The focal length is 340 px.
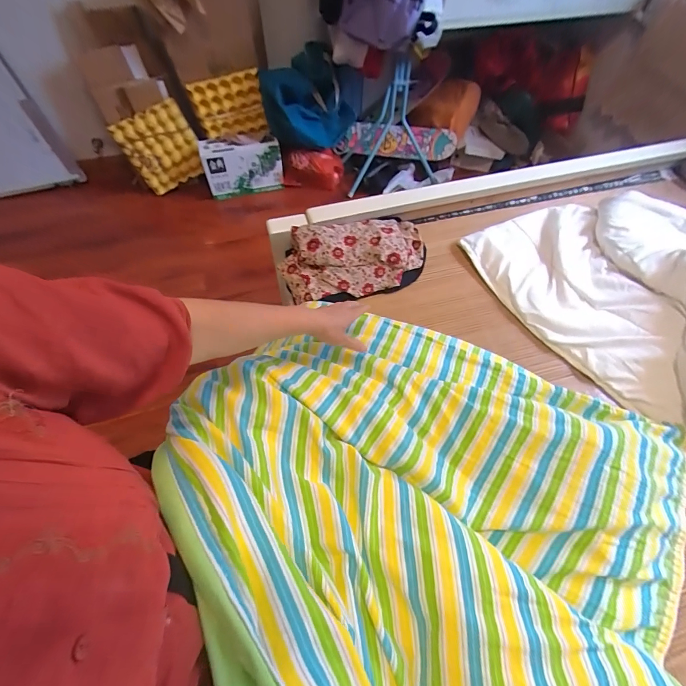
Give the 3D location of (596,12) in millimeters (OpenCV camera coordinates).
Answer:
(1003, -1308, 1358)

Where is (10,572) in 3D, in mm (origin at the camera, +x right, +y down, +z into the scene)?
(-191, 132, 197)

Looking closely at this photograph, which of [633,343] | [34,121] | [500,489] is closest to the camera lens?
[500,489]

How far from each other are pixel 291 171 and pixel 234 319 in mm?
1352

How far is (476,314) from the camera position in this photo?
785mm

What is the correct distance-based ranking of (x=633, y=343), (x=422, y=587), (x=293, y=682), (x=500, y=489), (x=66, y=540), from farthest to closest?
(x=633, y=343) → (x=500, y=489) → (x=422, y=587) → (x=293, y=682) → (x=66, y=540)

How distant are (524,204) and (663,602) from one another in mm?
922

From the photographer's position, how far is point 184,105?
1.427 metres

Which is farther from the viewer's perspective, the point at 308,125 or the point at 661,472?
the point at 308,125

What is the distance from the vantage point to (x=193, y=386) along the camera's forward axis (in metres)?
0.558

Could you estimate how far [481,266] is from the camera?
2.774 feet

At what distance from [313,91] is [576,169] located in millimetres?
1112

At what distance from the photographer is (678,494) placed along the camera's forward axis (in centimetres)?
57.1

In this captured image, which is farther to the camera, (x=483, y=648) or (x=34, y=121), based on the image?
(x=34, y=121)

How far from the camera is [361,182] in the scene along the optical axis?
63.95 inches

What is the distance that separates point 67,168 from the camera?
1560mm

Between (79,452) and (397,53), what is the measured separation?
1591mm

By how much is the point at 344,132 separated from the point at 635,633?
1835 mm

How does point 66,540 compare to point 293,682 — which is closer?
point 66,540

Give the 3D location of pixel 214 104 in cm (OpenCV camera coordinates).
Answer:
(-53.2, -98.5, 141.6)

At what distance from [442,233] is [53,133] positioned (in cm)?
169.6

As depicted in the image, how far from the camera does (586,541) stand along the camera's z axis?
0.508m

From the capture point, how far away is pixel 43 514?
0.220 meters
